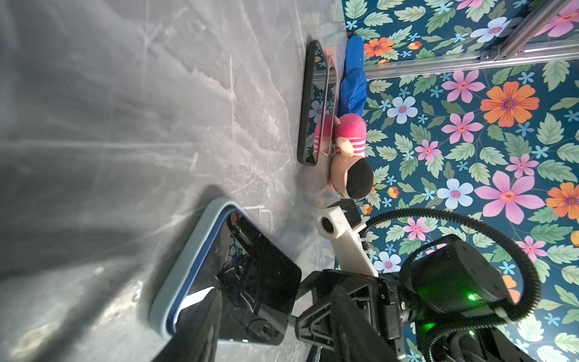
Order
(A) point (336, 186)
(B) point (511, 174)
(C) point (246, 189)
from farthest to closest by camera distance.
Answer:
(B) point (511, 174)
(A) point (336, 186)
(C) point (246, 189)

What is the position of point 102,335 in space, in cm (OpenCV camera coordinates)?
(-7.1, 5.7, 8.1)

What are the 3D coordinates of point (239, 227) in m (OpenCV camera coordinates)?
(-0.027, 0.028, 0.138)

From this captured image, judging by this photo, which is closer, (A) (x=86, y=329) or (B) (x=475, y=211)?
(A) (x=86, y=329)

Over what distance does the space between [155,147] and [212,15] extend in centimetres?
8.2

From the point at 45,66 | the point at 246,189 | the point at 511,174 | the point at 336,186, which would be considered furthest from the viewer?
the point at 511,174

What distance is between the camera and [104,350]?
0.268ft

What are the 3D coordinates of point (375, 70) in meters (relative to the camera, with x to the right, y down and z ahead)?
(0.336, -0.367, 0.696)

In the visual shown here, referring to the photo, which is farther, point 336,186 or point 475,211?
point 475,211

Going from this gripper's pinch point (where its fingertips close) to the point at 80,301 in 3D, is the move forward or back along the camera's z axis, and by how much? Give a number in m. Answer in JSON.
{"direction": "back", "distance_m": 0.021}

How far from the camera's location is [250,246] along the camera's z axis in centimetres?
14.5

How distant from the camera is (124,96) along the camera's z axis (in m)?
0.080

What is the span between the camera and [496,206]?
58.2 cm

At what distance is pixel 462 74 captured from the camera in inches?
24.26

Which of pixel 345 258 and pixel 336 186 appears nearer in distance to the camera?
pixel 345 258

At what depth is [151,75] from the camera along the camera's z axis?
0.292ft

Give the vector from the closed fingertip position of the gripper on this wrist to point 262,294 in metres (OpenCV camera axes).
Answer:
(-0.011, 0.026, 0.056)

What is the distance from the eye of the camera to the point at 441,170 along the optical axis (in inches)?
25.04

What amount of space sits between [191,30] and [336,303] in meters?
0.142

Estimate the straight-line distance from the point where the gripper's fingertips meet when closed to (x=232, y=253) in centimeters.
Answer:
5.0

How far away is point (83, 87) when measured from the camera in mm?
69

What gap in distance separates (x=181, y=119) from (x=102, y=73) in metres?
0.035

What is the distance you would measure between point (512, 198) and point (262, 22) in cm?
80.2

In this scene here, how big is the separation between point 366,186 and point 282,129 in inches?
12.12

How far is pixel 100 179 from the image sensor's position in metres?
0.076

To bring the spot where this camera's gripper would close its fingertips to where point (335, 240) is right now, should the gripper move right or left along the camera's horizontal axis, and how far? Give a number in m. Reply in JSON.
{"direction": "right", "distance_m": 0.070}
